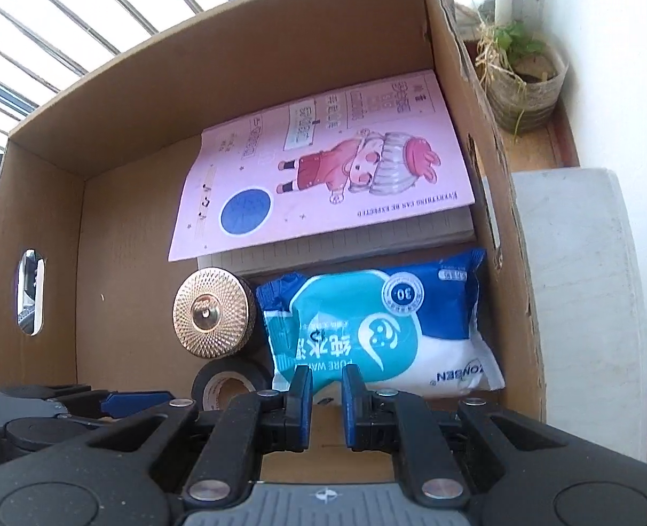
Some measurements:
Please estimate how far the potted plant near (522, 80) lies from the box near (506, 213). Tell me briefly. approx 27.5 inches
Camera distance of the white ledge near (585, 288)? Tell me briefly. About 8.4 inches from the camera.
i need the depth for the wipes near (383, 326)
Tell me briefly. Close to 7.4 inches.
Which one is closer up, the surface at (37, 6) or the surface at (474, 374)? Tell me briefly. That would be the surface at (474, 374).
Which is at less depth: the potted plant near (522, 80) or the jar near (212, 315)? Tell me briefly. The nearer one is the jar.
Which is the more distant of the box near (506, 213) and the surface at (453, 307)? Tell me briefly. Probably the surface at (453, 307).
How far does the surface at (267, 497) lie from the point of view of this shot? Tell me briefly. 2.1 inches or so.
